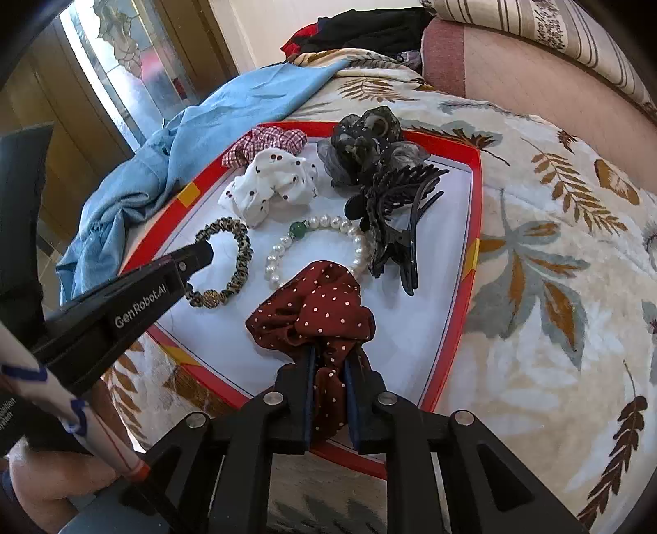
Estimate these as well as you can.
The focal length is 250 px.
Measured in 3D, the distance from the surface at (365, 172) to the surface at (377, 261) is 3 inches.
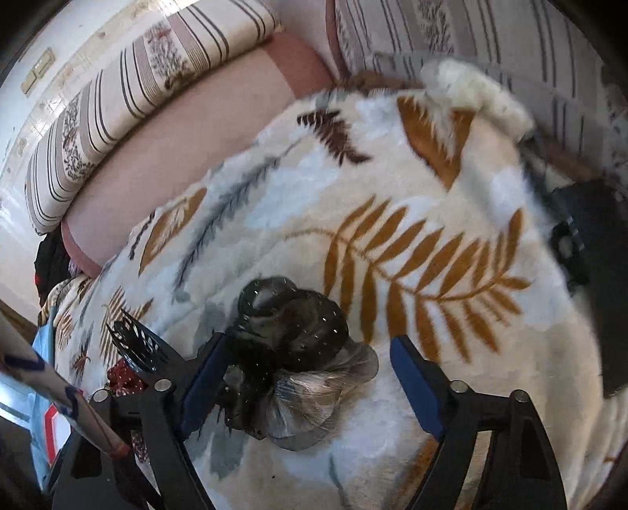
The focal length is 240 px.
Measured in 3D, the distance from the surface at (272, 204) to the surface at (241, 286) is 4 inches.
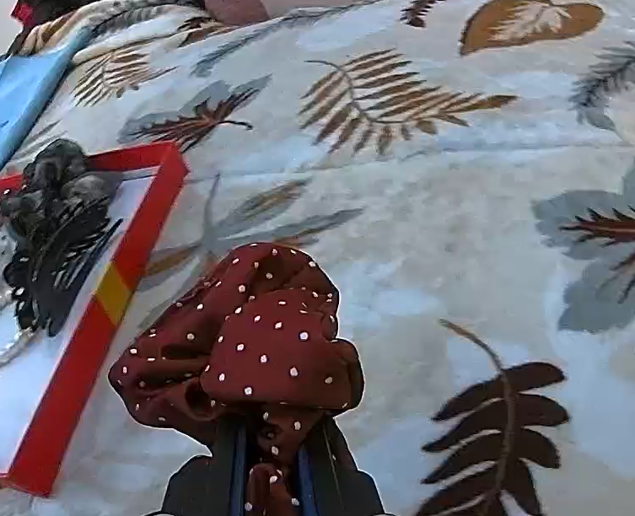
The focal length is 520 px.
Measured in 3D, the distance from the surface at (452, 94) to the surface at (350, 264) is 7 inches.
